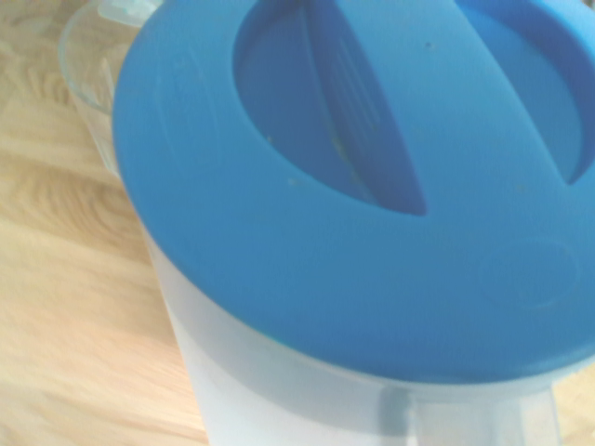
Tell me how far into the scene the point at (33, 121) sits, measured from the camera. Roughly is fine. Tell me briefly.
Looks like 44 cm.
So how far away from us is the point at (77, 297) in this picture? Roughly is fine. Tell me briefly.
Close to 40 cm.
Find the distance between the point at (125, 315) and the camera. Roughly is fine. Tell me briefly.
The depth is 40 cm.
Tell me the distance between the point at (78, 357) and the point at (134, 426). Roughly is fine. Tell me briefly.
It's about 6 cm.
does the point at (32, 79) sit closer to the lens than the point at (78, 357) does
No.
